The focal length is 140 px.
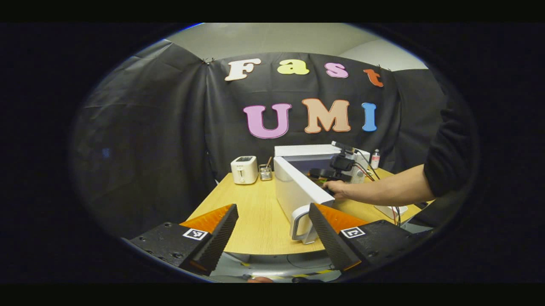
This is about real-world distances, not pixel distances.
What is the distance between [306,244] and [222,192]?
52.0cm

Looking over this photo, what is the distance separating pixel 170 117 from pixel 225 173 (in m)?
0.585

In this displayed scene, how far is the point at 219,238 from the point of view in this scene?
80 mm

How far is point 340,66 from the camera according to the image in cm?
72.1

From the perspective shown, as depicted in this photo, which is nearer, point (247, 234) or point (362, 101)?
point (247, 234)

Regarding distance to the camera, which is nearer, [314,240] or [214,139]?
[314,240]

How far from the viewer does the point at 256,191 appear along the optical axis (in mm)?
685

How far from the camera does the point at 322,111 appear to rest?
827 mm

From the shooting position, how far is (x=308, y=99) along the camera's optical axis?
31.79 inches

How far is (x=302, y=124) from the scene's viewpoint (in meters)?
0.852

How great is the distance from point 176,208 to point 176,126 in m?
0.542

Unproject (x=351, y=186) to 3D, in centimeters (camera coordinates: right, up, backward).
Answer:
(21.4, -9.5, -31.9)

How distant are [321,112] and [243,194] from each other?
2.464ft

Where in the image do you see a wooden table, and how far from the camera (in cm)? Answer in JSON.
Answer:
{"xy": [255, 212], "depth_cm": 49.3}

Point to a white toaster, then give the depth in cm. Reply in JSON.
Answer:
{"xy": [243, 170], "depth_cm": 70.6}

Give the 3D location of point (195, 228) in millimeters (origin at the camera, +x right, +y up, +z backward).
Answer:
(-61, -64, -80)

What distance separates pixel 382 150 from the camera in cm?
86.0

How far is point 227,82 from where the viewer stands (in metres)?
0.772

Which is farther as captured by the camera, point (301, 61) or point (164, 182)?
point (301, 61)
